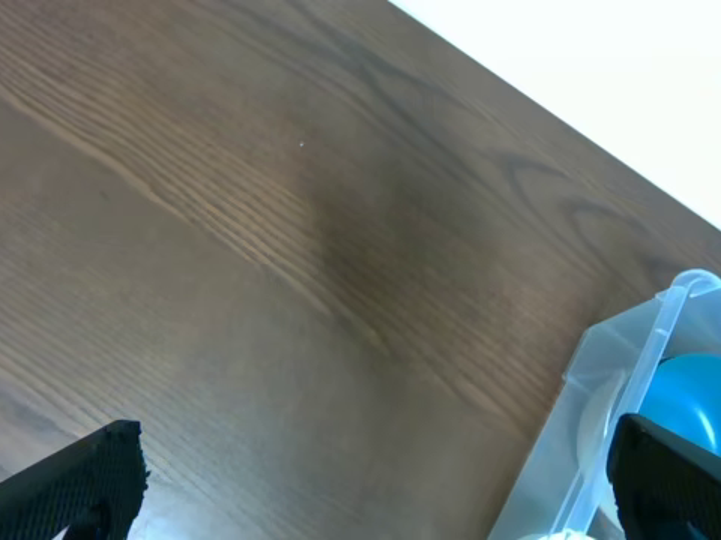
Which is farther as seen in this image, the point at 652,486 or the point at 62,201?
the point at 62,201

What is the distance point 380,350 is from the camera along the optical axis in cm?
44.7

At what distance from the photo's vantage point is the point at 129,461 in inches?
3.75

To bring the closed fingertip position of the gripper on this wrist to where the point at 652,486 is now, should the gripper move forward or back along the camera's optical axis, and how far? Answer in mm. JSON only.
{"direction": "back", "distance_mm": 20}

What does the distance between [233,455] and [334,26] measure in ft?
1.478

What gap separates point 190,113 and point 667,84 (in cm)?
46.9

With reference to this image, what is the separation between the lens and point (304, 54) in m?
0.519

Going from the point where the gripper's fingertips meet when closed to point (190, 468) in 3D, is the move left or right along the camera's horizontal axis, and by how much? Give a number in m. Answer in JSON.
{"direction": "left", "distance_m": 0.135}

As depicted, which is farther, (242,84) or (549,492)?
(242,84)

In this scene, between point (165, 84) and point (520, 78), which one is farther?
point (520, 78)

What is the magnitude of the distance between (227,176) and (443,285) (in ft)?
0.763

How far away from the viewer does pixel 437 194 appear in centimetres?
50.6

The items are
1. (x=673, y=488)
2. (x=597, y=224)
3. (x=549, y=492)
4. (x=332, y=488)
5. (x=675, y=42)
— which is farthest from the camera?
(x=597, y=224)

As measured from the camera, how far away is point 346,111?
51.0 cm

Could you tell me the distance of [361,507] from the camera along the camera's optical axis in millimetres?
405

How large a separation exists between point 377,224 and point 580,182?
25.1cm

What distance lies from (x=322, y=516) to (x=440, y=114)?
1.363ft

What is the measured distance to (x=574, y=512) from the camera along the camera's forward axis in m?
0.306

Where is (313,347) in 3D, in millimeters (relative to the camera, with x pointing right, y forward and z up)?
(-42, 434, -69)

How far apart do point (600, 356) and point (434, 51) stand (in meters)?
0.375

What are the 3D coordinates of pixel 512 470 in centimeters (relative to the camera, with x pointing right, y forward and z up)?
(13.9, 44.1, -18.3)

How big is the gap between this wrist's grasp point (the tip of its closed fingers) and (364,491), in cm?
34.9

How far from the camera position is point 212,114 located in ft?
1.562

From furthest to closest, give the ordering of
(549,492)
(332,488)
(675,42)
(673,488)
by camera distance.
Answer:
(675,42)
(332,488)
(549,492)
(673,488)

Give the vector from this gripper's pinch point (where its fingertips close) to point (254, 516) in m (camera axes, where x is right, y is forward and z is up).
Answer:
(-0.084, 0.291, -0.162)

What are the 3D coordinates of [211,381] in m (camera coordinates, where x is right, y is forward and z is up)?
(-0.125, 0.407, -0.093)

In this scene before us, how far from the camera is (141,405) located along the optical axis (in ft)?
1.282
